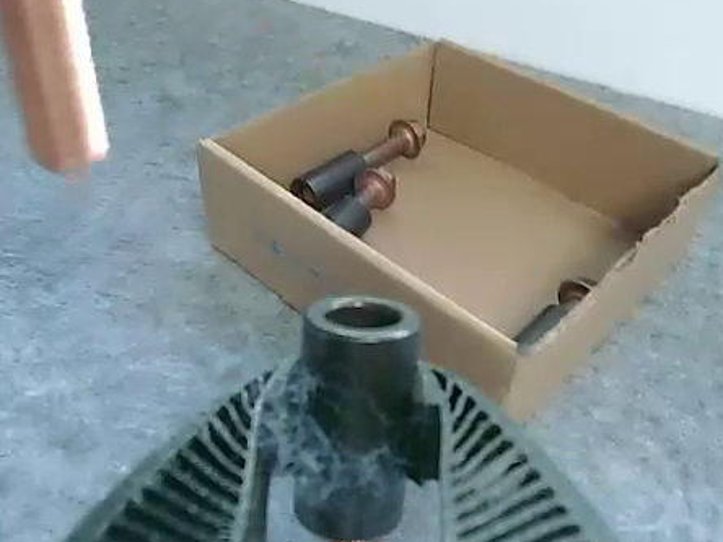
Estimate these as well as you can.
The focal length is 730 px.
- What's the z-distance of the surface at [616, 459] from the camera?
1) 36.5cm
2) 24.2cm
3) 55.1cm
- 2) 24.2cm
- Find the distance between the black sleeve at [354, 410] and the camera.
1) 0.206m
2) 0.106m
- 2) 0.106m
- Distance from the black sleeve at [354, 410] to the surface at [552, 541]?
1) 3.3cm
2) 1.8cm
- 1) 3.3cm
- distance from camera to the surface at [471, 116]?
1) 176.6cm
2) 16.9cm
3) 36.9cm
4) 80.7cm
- 3) 36.9cm
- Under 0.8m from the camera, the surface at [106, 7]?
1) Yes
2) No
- 1) Yes
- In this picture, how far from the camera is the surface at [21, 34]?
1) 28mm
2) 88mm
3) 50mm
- 2) 88mm
